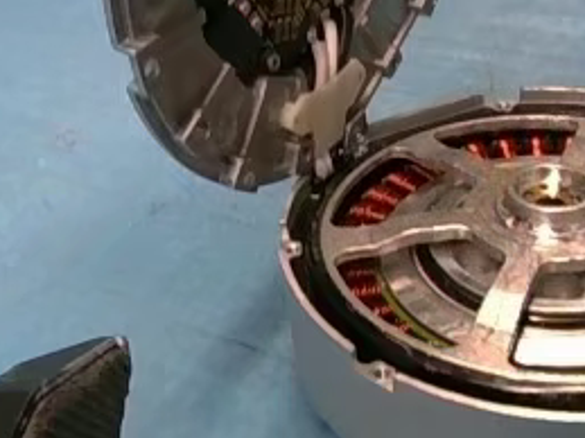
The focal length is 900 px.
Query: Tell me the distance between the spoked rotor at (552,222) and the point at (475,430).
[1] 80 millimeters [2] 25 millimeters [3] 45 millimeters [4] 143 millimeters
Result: [3] 45 millimeters
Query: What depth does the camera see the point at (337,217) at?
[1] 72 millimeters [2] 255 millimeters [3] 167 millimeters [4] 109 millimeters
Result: [3] 167 millimeters
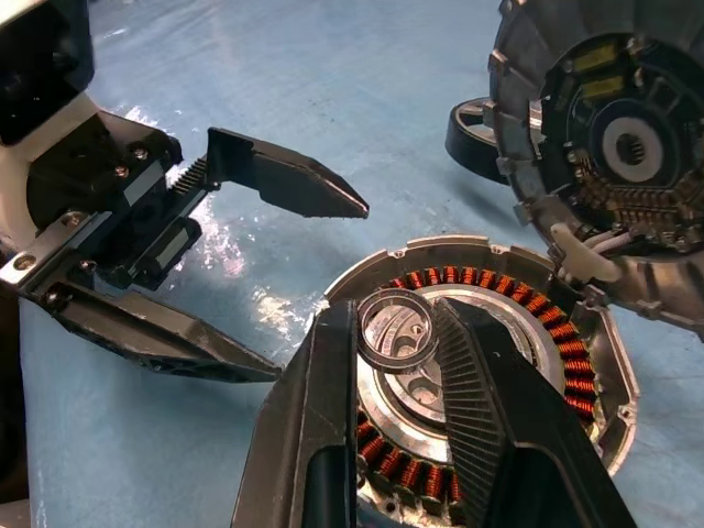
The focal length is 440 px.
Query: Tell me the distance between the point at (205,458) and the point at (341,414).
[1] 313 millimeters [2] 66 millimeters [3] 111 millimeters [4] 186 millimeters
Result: [3] 111 millimeters
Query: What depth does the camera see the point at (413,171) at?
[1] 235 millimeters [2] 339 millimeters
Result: [1] 235 millimeters
